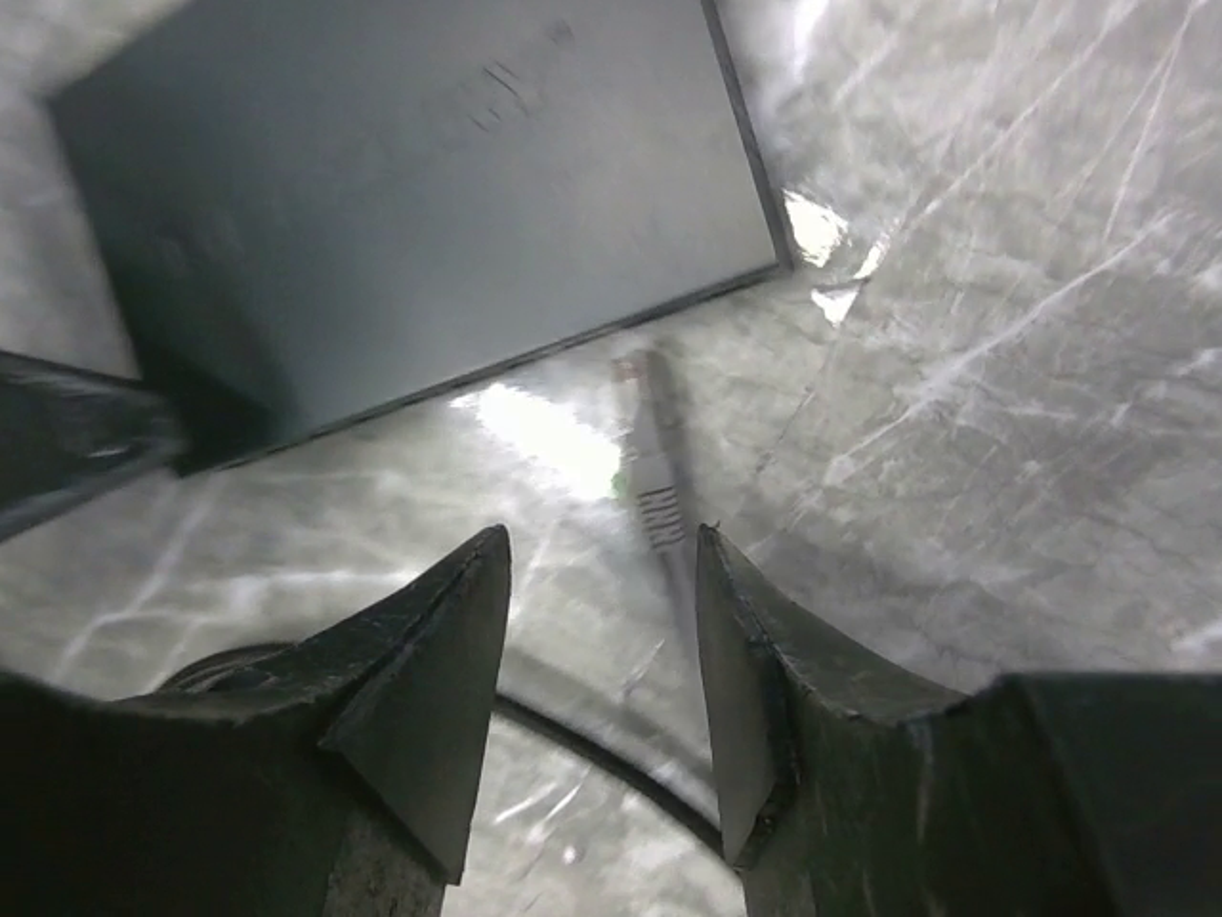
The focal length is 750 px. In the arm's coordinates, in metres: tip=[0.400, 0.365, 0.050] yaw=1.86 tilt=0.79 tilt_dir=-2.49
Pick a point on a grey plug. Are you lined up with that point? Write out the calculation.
Grey plug: at (657, 482)
Spot straight below the gripper: (647, 514)
Error right in the picture ≈ 0.002 m
Error up in the picture ≈ 0.008 m
Picture right, in the arm's axes = (cos(yaw), sin(yaw)) = (cos(1.86), sin(1.86)) = (-0.285, 0.958)
Picture up, in the arm's axes = (-sin(yaw), cos(yaw)) = (-0.958, -0.285)
Move = error right × picture right + error up × picture up = 0.002 × (-0.285, 0.958) + 0.008 × (-0.958, -0.285) = (-0.008, 0.000) m
Goal = tip + move = (0.400, 0.365) + (-0.008, 0.000) = (0.392, 0.365) m
Length of the move = √((-0.008)² + 0.000²) = 0.008 m
Lined up (within 0.02 m)? 0.008 < 0.02, so yes
